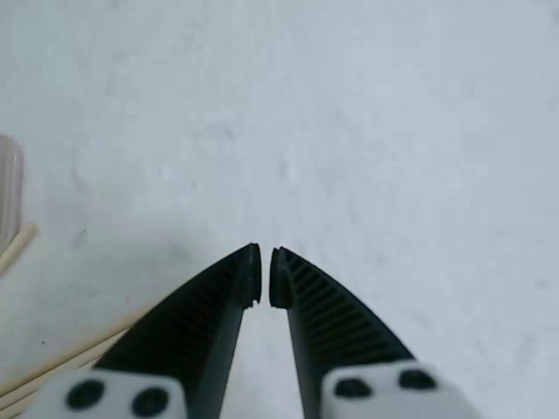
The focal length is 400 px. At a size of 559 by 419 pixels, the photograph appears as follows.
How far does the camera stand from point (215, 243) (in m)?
0.201

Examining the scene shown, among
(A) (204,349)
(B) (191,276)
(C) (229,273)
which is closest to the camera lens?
(A) (204,349)

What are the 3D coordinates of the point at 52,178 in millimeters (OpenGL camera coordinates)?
(-117, 14, -211)

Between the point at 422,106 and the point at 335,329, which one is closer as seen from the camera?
the point at 335,329

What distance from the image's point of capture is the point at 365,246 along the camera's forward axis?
19.8cm

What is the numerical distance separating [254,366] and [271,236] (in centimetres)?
6.2

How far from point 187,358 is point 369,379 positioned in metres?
0.039

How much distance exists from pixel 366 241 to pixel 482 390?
8.6 centimetres

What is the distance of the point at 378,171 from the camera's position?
204 mm

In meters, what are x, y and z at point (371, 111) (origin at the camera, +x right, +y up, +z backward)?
(0.052, 0.050, -0.210)

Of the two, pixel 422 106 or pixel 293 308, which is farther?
pixel 422 106

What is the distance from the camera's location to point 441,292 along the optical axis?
19.3 centimetres

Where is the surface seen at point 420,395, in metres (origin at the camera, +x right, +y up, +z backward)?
(0.027, -0.036, -0.074)

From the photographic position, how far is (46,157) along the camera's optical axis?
21.4cm

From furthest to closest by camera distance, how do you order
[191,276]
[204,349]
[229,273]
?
1. [191,276]
2. [229,273]
3. [204,349]

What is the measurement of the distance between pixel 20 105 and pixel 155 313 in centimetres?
18.2

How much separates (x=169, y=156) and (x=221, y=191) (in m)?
0.034

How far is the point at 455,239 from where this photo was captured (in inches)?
7.74

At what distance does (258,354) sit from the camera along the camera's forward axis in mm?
192

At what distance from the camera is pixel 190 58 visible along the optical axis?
0.722 feet

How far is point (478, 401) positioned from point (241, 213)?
142 millimetres

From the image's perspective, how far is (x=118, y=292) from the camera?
19.9cm
